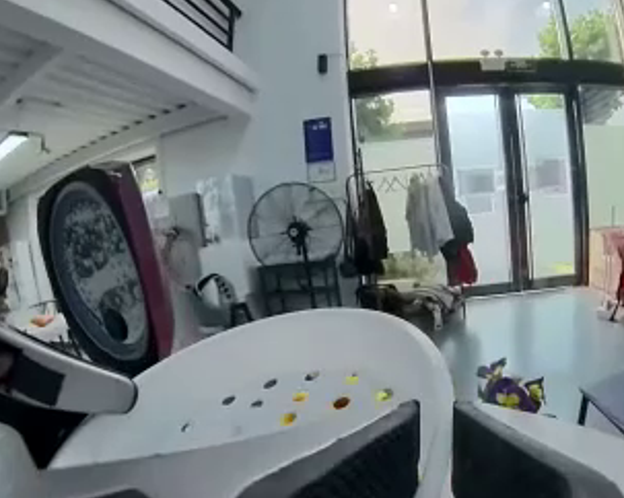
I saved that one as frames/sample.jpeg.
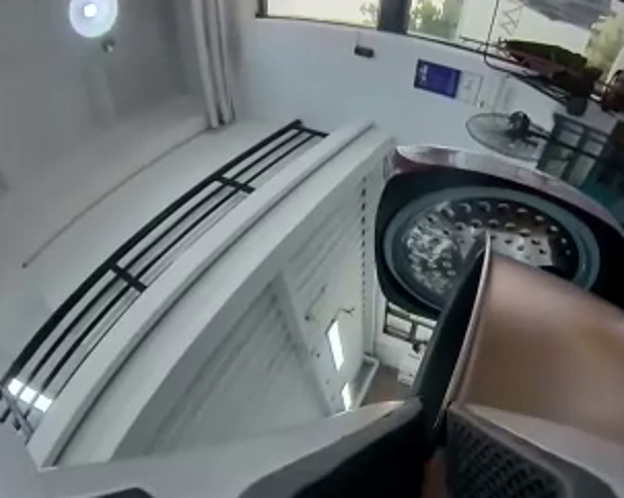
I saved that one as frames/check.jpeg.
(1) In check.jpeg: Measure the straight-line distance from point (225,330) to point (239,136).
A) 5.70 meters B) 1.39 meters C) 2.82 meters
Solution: C)
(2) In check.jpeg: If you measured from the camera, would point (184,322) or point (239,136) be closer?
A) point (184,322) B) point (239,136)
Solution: A)
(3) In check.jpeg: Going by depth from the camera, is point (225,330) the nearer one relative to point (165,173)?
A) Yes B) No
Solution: A)
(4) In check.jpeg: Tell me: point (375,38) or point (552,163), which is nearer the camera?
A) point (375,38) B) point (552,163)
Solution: B)
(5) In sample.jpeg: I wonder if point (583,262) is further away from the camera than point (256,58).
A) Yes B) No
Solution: B)
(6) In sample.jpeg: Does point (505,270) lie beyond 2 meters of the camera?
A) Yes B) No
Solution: A)
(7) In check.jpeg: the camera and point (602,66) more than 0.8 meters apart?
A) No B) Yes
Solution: B)
